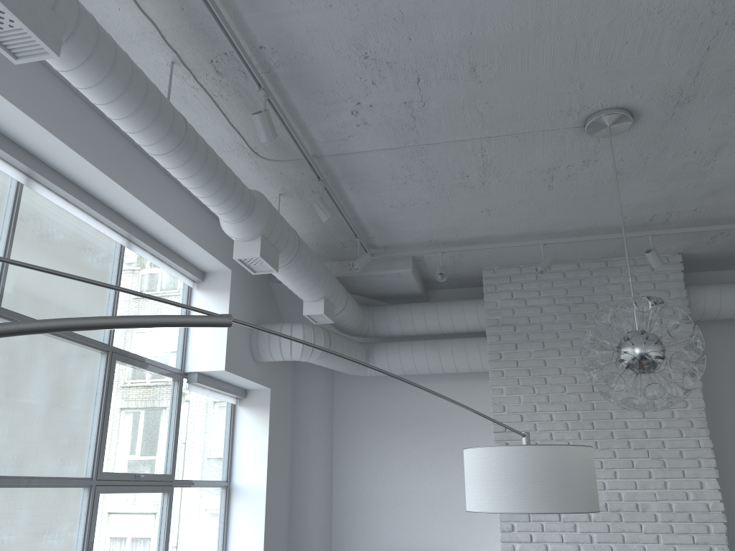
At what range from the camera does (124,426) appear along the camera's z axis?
32.9m

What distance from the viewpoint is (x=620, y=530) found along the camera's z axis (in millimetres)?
4847

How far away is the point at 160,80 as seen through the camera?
10.2 ft

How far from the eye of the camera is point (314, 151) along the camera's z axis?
3.75m

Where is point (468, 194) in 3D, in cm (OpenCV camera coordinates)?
(68, -55, 431)

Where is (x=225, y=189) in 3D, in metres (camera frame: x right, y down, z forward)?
(-0.72, -0.44, 3.22)

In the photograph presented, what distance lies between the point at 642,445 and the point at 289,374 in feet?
10.1

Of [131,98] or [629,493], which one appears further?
[629,493]

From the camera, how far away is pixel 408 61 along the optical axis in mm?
2962

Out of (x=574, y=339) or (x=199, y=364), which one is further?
(x=574, y=339)

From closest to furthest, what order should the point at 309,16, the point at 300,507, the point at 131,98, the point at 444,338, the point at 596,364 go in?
the point at 131,98 → the point at 309,16 → the point at 596,364 → the point at 300,507 → the point at 444,338

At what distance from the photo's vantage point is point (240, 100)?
3.25 m

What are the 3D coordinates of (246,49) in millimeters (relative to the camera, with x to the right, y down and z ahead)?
(-547, -1021, 2880)

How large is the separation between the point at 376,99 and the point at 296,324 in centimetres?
241

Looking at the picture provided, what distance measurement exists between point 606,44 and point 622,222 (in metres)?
0.90

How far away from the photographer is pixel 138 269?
1408 inches

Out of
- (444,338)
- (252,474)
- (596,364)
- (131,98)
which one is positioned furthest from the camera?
(444,338)

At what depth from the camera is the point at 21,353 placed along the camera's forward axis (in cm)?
1855

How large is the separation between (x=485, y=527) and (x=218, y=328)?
295 centimetres

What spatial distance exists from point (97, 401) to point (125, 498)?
19802 millimetres

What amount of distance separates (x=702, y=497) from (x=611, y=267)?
1.92 meters

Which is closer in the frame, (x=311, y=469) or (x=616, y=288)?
(x=616, y=288)

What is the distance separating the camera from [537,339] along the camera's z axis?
543cm
